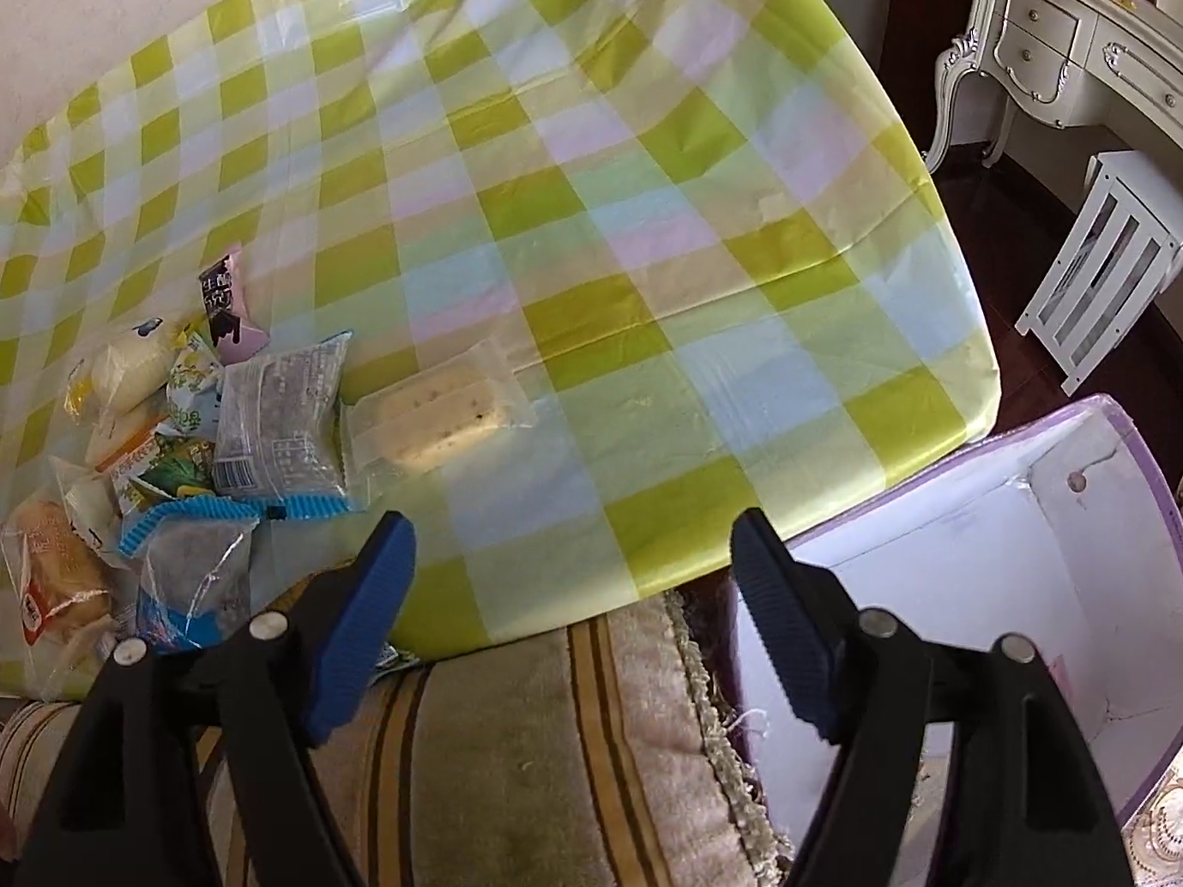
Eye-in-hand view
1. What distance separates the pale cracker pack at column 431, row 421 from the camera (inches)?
8.2 in.
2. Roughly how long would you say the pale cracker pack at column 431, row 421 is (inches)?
3.2 in.
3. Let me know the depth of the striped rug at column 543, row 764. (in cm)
12.6 cm.
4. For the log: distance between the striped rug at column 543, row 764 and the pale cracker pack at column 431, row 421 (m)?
0.136 m.
